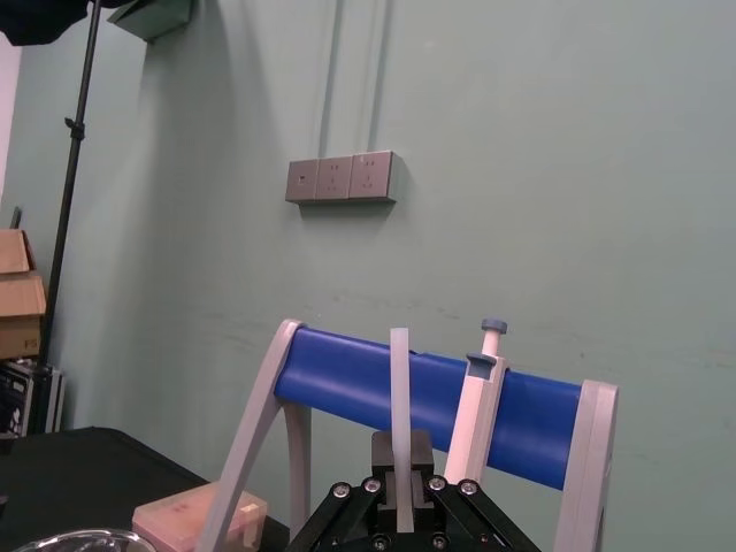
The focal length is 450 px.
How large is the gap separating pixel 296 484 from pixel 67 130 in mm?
1990

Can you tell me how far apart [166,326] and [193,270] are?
7.57 inches

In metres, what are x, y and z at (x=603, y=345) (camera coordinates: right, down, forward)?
(0.322, 0.087, 0.630)

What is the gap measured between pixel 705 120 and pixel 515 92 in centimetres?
27.0

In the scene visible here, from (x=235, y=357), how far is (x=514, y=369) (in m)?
0.674

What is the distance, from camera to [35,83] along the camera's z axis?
6.946 feet

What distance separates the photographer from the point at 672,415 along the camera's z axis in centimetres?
57.6

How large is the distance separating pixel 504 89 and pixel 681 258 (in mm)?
381

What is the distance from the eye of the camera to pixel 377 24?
3.022 ft

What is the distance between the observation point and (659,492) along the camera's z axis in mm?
575

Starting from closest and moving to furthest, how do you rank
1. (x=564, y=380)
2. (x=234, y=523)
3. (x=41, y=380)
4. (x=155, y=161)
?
(x=234, y=523) → (x=564, y=380) → (x=41, y=380) → (x=155, y=161)

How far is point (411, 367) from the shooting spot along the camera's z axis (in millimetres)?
368

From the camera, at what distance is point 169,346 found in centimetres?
125.6

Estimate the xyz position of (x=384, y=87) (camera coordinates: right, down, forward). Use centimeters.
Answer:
(2.4, -38.8, 89.6)

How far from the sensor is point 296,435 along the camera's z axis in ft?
1.547

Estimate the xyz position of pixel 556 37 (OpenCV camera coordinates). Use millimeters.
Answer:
(288, -388, 706)

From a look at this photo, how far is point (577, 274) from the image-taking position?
658 mm

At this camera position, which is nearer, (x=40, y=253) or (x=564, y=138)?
(x=564, y=138)

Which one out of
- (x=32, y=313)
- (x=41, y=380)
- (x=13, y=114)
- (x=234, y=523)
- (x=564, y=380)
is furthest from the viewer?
(x=13, y=114)

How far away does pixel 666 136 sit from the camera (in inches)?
23.93

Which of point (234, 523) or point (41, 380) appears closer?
point (234, 523)

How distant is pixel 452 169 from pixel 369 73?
0.992ft

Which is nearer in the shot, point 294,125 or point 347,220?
point 347,220
